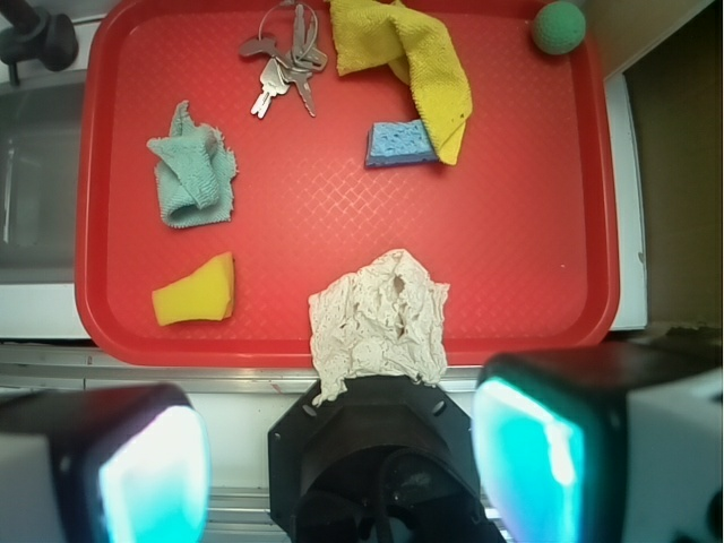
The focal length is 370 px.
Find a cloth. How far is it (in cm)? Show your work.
Position in the image: (194, 170)
Endpoints: (155, 171), (233, 155)
Size in pixels = √((233 − 155)² + (171 − 155)²) = 80 px
Actual size ≈ 6.1 cm
Depth = focal length × actual size / size in pixels = 370 × 6.1 / 80 = 28.2 cm
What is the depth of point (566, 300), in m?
0.30
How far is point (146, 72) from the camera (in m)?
0.30
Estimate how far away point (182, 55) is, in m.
0.30
